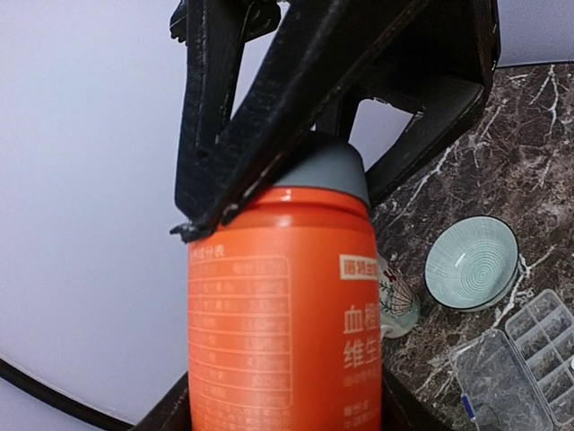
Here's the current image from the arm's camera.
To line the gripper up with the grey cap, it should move 1 centimeter right and 7 centimeters up.
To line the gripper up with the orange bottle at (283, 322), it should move 0 centimeters left and 4 centimeters up.
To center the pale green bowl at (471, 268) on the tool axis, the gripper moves 22 centimeters right and 9 centimeters down.
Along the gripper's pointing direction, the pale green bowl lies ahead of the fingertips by 20 centimeters.
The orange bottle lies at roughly 6 centimeters from the camera.
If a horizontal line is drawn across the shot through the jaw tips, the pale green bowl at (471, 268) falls above it.
